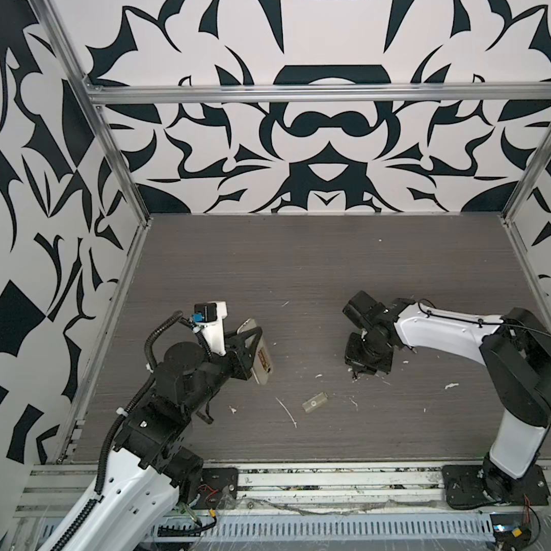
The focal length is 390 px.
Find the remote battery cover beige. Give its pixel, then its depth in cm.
(321, 398), 86.6 cm
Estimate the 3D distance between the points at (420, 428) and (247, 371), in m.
0.424
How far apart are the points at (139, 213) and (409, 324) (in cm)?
95.1
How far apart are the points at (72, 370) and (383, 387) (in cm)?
73.0
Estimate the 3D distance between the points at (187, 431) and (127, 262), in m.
0.753
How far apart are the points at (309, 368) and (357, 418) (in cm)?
15.3
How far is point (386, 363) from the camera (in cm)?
83.0
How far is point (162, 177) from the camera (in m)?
1.156
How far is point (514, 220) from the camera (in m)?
1.260
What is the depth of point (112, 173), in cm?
110.0
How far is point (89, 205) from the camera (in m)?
0.998
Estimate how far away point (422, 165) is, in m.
1.147
